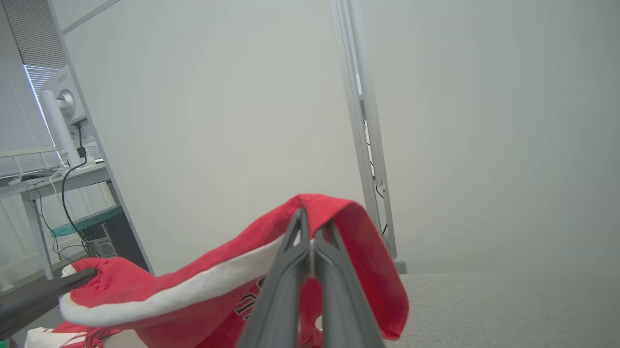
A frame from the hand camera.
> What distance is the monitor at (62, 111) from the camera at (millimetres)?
Seen from the camera, the monitor at (62, 111) lies at a depth of 1016mm.
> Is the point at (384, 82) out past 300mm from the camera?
yes
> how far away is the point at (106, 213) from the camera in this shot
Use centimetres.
The point at (106, 213) lies at roughly 129.7cm from the camera.
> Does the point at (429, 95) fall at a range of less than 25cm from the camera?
no
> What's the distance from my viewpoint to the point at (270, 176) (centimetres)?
From where the picture was taken, the point at (270, 176) is about 76.2cm away.
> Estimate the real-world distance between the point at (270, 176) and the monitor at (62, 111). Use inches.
From the point at (270, 176) to the monitor at (62, 111) it is 41.4in.
